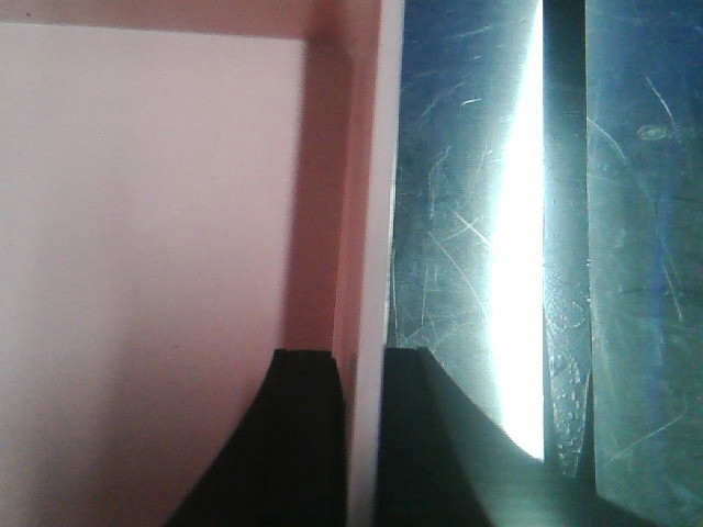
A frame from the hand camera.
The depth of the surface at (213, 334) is 19.1 centimeters.
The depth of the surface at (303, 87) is 20.4 centimeters.
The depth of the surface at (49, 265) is 19.6 centimeters.
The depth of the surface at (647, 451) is 18.3 centimeters.
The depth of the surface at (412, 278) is 19.9 centimeters.
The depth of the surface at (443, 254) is 19.9 centimeters.
